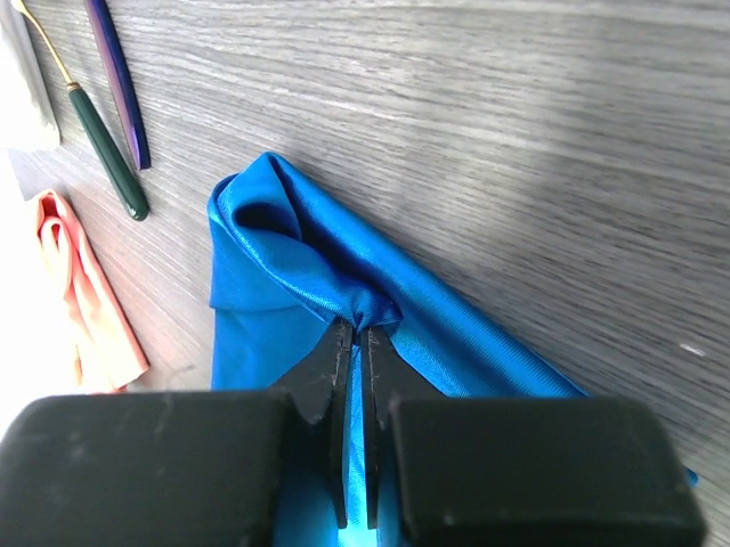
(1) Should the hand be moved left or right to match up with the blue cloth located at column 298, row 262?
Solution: left
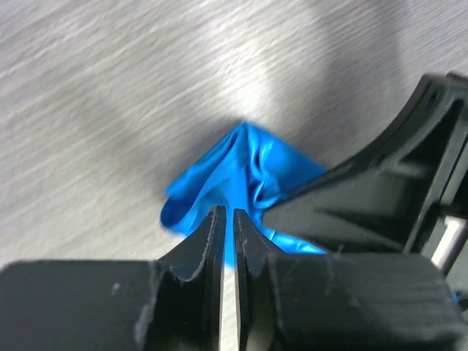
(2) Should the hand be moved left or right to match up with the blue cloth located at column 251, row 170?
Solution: right
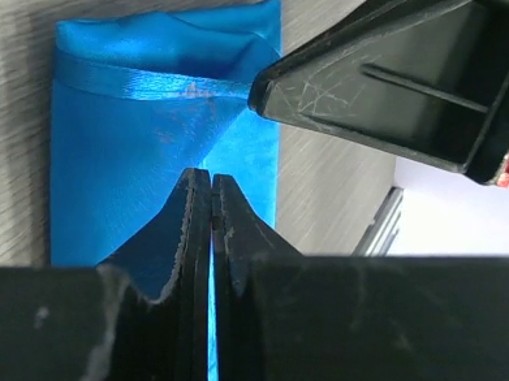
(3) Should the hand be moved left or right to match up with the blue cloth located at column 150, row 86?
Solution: left
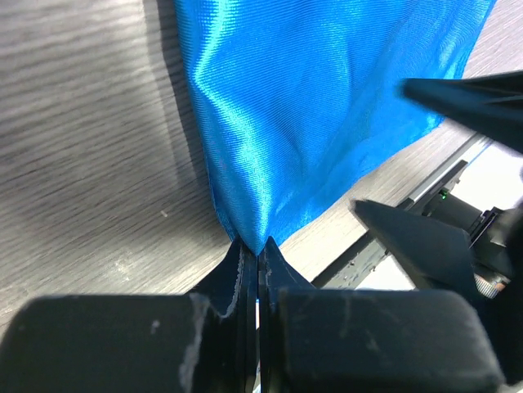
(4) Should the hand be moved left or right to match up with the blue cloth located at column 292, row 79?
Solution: right
